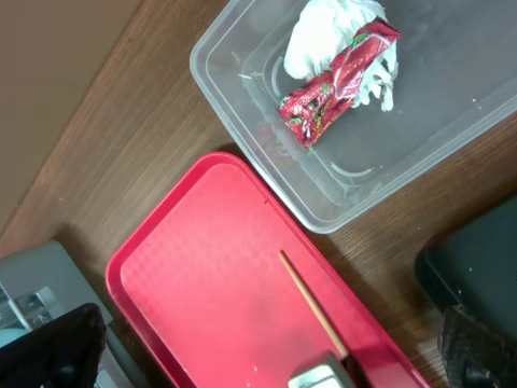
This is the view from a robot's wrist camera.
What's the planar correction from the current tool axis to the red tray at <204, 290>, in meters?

0.088 meters to the left and 0.230 meters down

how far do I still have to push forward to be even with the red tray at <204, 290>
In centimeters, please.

28.4 centimeters

